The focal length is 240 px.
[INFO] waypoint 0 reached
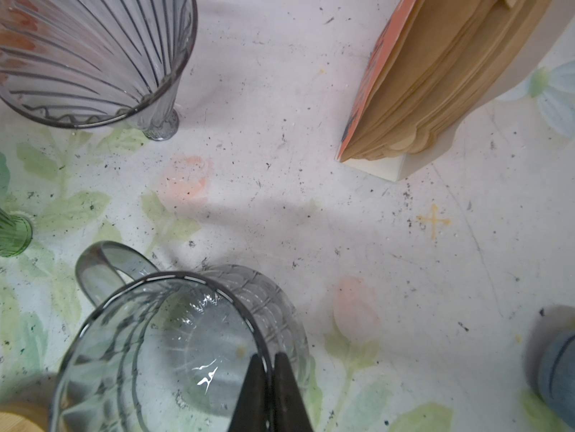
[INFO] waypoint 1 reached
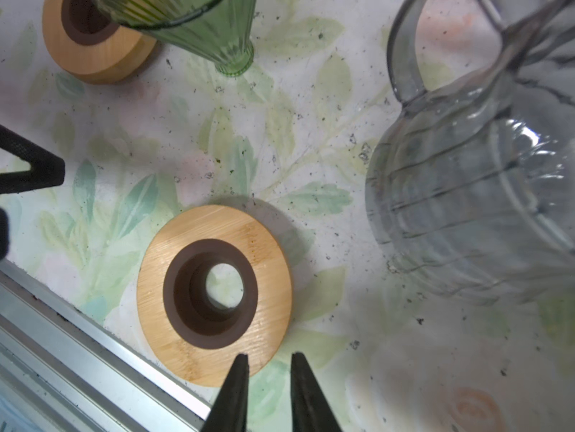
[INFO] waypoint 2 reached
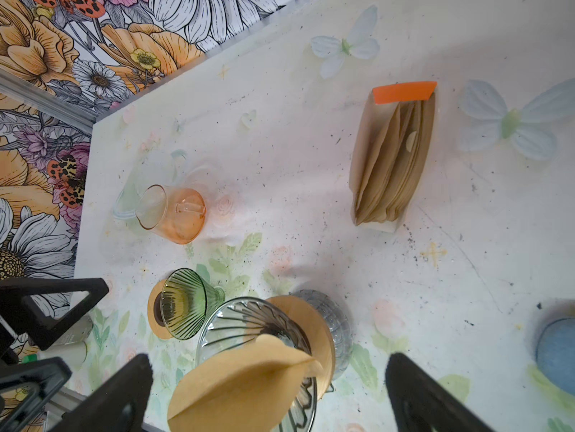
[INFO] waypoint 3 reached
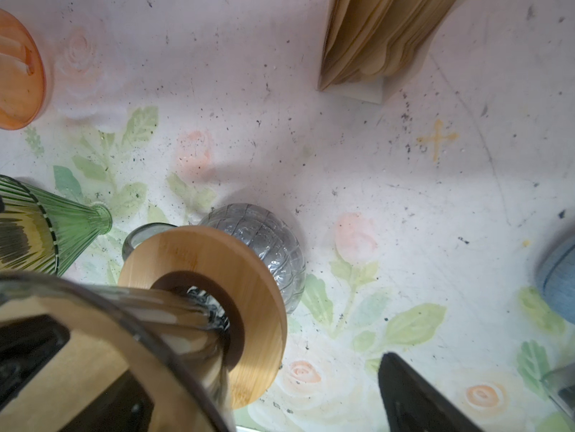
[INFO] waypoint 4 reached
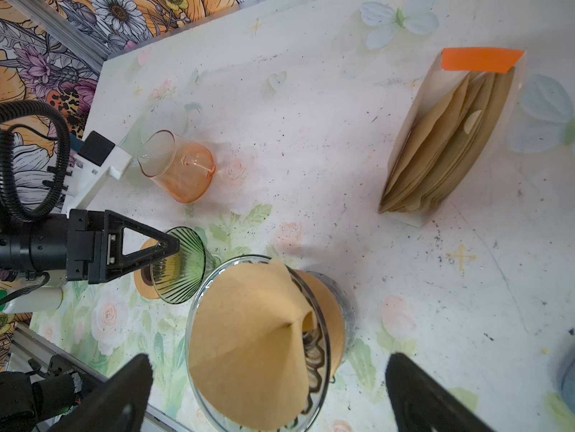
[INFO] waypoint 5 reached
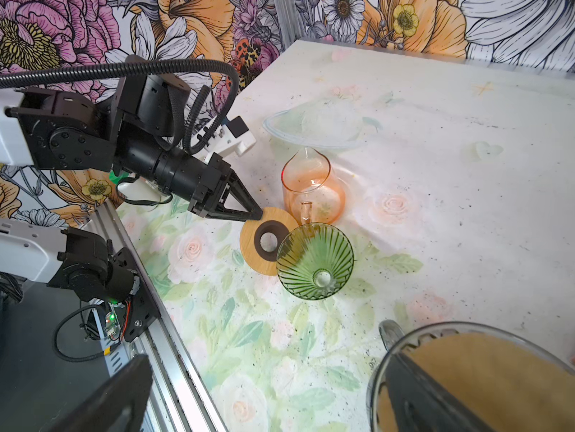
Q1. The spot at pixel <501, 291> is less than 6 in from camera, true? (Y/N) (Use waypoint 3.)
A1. N.

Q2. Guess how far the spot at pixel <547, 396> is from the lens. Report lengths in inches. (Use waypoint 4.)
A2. 8.9 in.

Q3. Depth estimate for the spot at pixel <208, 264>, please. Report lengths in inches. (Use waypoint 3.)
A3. 4.5 in.

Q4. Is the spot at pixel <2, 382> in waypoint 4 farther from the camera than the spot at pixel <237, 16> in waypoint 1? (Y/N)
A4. Y.

